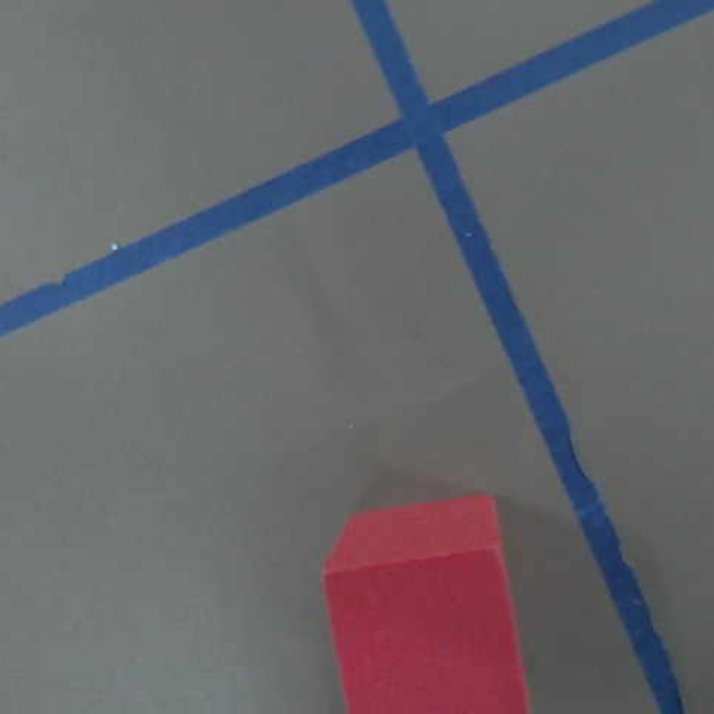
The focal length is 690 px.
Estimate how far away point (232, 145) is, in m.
0.227
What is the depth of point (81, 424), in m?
0.239
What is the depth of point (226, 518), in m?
0.239
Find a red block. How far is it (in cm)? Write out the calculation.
Location: (415, 573)
Opposite edges: (334, 631), (511, 602)
Apparent span = sqrt((511 - 334)^2 + (631 - 602)^2) = 179 px
Real span ≈ 4.8 cm
Depth = focal length * real span / apparent span = 690 * 4.8 / 179 = 18.5 cm
